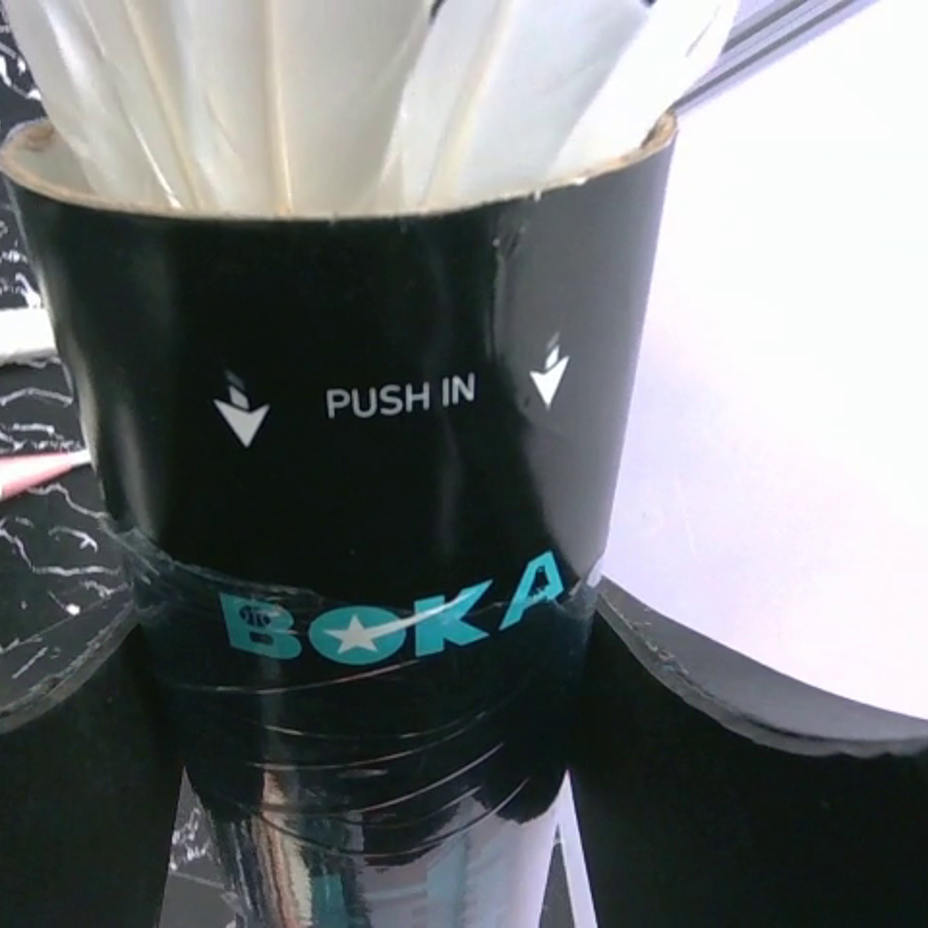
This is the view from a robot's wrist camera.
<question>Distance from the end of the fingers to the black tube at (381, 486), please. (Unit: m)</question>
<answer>0.088 meters</answer>
